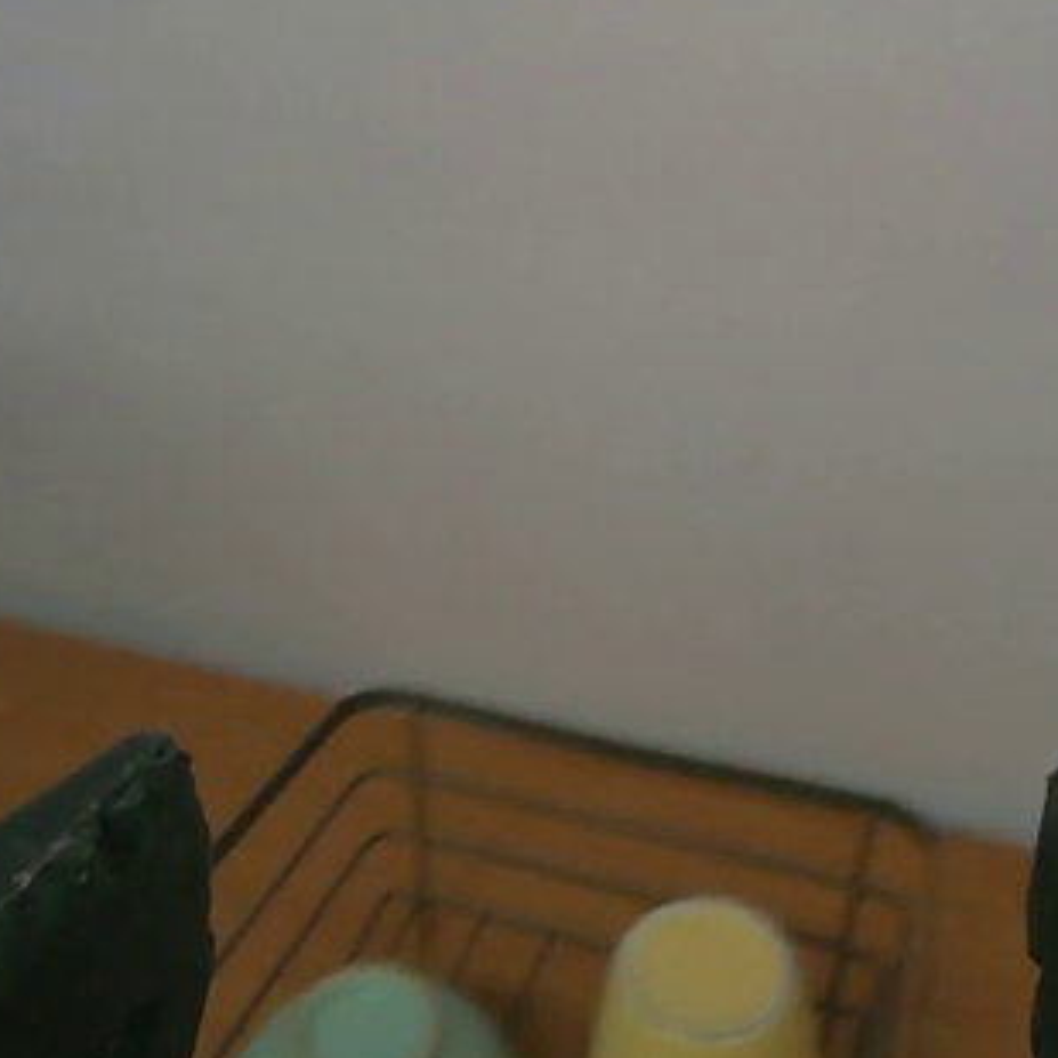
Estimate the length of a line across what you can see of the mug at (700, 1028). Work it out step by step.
True size ≈ 7.2 cm
Endpoints: (594, 1028), (820, 1028)
Apparent size = 820 − 594 = 226 px
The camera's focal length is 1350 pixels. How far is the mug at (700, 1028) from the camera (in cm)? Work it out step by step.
Distance from the camera = focal length × true size ÷ apparent size = 1350 × 7.2 ÷ 226 = 43.0 cm
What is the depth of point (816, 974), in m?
0.576
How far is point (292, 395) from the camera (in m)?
0.701
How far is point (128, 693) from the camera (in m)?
0.749
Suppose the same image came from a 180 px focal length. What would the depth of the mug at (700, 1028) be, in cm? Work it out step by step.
Distance from the camera = focal length × true size ÷ apparent size = 180 × 7.2 ÷ 226 = 5.7 cm
